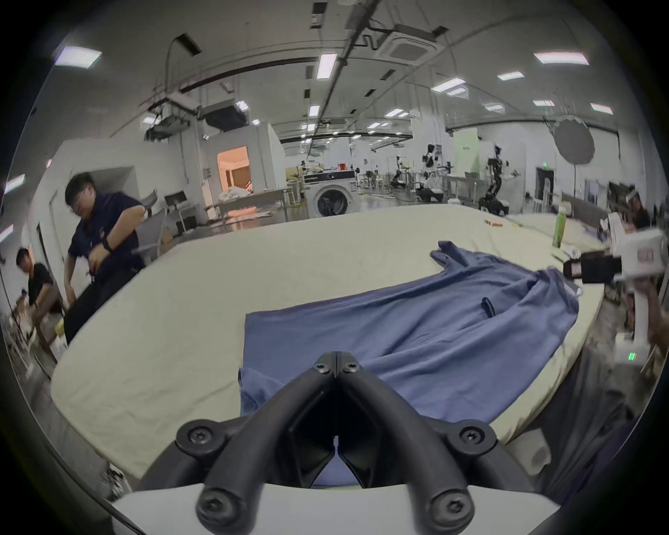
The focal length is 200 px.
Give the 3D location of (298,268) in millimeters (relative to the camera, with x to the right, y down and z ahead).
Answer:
(-100, 1, 530)

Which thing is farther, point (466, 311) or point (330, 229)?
point (330, 229)

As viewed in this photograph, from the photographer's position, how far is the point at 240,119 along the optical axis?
4.580m

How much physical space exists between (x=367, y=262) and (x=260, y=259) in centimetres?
34.3

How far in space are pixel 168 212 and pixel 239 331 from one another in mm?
6223

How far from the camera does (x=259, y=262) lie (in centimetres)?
58.9

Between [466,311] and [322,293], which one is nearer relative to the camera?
[466,311]

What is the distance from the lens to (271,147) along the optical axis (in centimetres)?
577.8

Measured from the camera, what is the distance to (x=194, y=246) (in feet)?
2.876

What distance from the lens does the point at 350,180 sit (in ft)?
6.827

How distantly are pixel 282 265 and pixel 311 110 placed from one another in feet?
26.755

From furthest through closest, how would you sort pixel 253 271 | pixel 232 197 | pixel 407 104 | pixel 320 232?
pixel 407 104
pixel 232 197
pixel 320 232
pixel 253 271

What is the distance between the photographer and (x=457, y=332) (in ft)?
0.848

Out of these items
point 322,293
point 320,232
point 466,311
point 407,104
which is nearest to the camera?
point 466,311

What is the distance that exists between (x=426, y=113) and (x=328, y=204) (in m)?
6.607

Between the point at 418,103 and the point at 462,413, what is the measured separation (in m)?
8.273

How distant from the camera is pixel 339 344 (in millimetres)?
284

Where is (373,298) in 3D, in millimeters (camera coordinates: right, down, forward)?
(75, 59, 374)

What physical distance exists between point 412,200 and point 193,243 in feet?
17.444

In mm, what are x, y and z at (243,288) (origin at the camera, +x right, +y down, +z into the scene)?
(-227, 50, 457)

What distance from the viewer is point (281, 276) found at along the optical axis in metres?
0.499

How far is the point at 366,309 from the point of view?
1.145ft

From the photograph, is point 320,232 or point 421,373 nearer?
point 421,373
